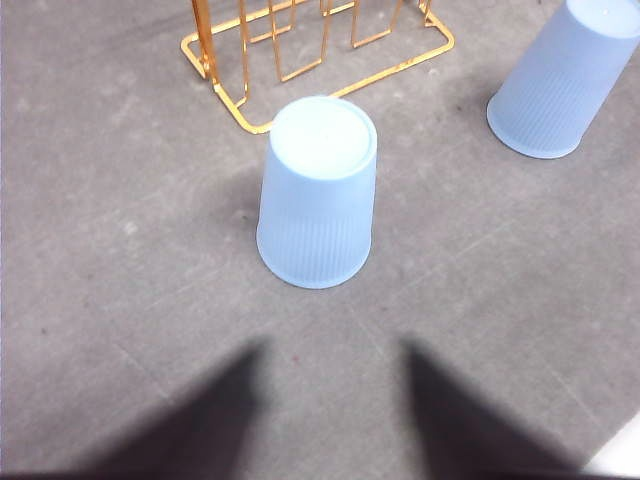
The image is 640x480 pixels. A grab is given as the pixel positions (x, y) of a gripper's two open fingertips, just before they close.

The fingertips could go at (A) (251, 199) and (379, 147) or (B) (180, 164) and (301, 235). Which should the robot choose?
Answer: A

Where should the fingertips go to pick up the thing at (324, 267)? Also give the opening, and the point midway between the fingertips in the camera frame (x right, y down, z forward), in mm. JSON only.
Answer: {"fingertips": [[247, 176], [391, 191]], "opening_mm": 82, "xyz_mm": [-7, -32, 258]}

